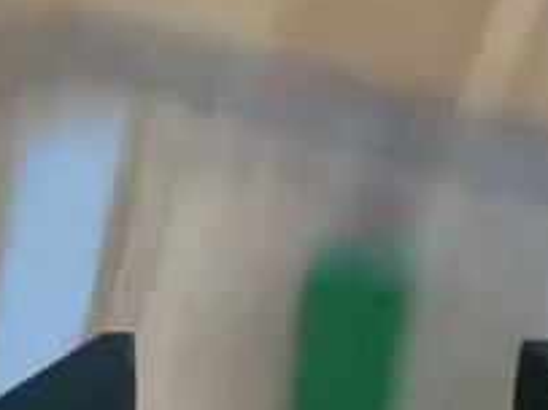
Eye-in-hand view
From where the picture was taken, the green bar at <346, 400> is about 0.229 m away.
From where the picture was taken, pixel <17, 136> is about 0.227 m away.
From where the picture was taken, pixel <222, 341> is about 0.231 m away.
